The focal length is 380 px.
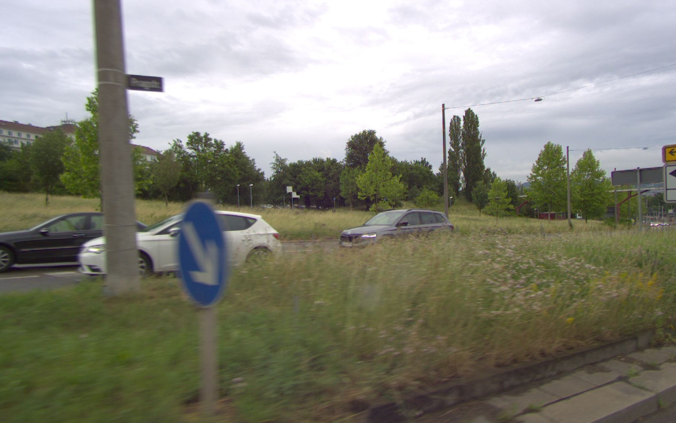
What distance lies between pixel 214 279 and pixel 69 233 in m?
5.80

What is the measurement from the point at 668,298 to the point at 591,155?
77792 mm

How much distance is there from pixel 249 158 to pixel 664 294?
2682 inches

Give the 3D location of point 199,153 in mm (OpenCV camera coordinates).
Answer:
(-21184, -8460, 58566)

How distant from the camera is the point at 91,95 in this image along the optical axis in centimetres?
506

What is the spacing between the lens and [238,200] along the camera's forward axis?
207 feet

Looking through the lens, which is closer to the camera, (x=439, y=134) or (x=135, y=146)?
(x=135, y=146)

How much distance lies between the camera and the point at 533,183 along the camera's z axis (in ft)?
186

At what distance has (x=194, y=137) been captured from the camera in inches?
2390

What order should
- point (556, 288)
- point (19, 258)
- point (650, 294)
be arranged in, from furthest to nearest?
point (19, 258), point (650, 294), point (556, 288)

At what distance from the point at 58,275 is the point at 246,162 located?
193 feet

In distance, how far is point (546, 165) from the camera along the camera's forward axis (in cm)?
5542

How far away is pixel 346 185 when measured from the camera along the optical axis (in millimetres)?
57001

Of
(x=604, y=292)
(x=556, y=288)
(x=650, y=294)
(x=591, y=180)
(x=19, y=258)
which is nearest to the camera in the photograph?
(x=604, y=292)

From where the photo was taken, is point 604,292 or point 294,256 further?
point 294,256

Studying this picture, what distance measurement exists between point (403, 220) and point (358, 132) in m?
60.0

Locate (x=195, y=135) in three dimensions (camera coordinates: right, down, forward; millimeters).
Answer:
(-22740, -11649, 60962)

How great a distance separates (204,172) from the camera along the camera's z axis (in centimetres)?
5839

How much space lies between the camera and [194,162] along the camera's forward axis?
62.1m

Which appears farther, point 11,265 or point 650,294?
point 11,265

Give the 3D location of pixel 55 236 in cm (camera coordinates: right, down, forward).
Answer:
(-695, 59, 941)

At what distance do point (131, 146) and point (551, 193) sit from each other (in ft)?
175

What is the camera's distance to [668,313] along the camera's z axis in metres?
4.71
